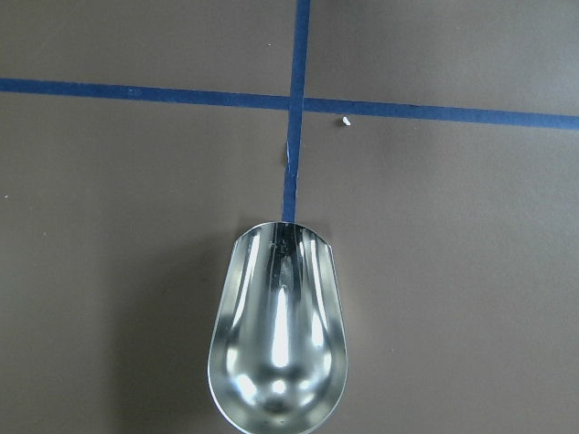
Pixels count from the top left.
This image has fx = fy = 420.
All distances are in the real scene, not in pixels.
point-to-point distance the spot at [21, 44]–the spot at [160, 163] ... 5.2 inches
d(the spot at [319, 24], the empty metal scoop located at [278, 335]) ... 9.0 inches
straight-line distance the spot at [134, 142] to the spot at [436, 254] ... 9.6 inches
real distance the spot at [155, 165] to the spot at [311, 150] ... 4.6 inches
